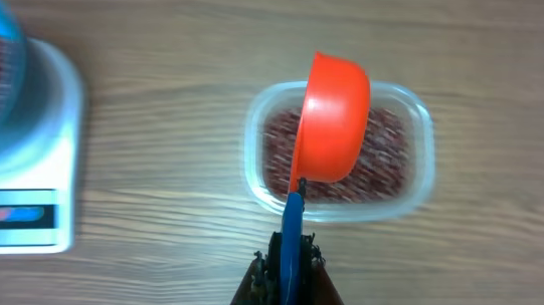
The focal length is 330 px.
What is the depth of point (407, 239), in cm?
33.9
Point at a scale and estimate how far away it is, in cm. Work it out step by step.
Location: (29, 165)
Endpoints: (21, 253), (39, 40)
Apparent size = sqrt((39 - 21)^2 + (253 - 40)^2) = 214 px
True size ≈ 21.0 cm
Depth = focal length * true size / apparent size = 330 * 21.0 / 214 = 32.4 cm
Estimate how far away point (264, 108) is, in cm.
28.2
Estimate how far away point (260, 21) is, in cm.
36.9
